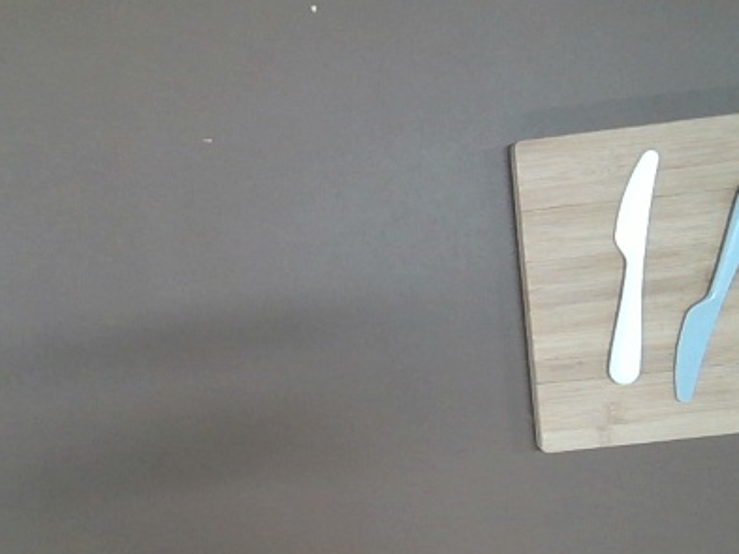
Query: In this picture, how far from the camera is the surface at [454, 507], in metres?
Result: 0.574
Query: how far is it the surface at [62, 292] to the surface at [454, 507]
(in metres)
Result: 0.356
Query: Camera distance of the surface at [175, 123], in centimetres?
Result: 56.3
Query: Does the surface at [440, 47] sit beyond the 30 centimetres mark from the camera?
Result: Yep.
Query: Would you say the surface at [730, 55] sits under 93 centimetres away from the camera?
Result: Yep.
